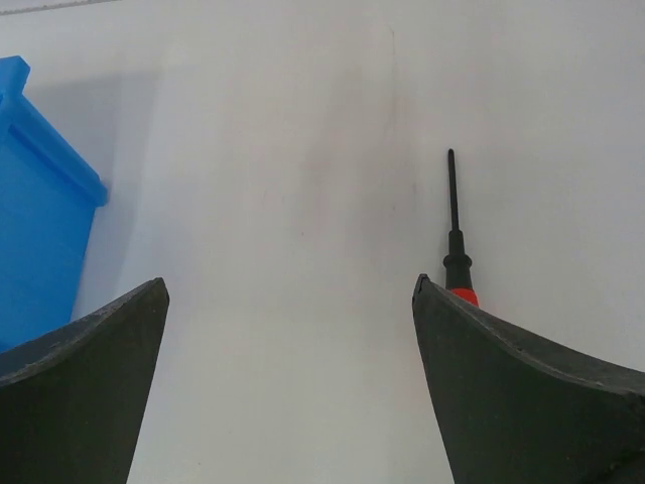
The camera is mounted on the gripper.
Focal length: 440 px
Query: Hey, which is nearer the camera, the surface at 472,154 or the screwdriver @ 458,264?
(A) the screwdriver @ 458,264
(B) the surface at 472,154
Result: (A) the screwdriver @ 458,264
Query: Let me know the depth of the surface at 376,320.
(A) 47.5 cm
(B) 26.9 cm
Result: (B) 26.9 cm
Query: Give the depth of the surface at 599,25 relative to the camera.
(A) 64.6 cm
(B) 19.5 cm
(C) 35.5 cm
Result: (C) 35.5 cm
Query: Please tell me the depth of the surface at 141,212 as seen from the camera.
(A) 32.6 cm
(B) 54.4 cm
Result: (A) 32.6 cm
